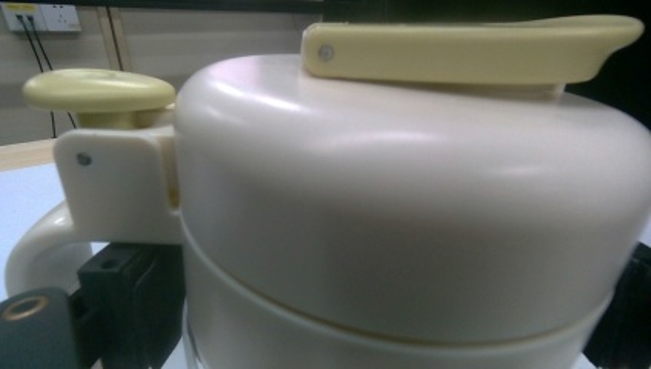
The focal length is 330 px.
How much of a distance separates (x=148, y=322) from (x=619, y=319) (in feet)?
0.297

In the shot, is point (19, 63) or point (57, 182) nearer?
point (57, 182)

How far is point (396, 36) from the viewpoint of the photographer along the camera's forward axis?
0.054 metres

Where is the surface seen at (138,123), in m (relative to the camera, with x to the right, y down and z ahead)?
(-0.035, -0.012, 0.063)

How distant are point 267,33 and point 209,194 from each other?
1482mm

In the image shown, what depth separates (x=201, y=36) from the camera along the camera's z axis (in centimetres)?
129.8

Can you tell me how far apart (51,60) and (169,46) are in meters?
0.374

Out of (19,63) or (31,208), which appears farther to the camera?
(19,63)

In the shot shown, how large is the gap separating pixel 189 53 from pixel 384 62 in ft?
4.773

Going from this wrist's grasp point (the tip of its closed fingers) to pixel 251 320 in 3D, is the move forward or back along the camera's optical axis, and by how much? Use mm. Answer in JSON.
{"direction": "back", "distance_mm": 58}

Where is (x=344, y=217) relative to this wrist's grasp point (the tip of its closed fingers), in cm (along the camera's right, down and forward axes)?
(-0.7, -0.3, -7.0)

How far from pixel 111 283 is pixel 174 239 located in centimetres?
1.3

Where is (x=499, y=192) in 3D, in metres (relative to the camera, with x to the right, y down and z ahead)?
(0.022, 0.001, 0.041)

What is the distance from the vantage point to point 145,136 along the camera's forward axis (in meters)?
0.059

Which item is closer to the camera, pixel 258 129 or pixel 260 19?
pixel 258 129

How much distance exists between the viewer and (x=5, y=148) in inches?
12.66

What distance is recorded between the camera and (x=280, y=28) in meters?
1.383

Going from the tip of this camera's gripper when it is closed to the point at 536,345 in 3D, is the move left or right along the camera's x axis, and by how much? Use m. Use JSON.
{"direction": "right", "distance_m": 0.023}

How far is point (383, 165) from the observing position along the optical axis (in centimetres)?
4.2

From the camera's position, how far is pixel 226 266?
0.055 metres

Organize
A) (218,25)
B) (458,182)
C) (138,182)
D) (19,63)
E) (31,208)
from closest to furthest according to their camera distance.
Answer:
(458,182) → (138,182) → (31,208) → (19,63) → (218,25)

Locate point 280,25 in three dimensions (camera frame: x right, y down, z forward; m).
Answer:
(-0.189, -0.661, 1.379)

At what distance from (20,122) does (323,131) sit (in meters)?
1.432

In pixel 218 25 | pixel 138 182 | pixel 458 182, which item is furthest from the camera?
pixel 218 25

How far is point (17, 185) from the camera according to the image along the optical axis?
0.240 meters

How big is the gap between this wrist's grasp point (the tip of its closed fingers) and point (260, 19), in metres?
1.423

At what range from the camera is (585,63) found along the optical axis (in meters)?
0.051
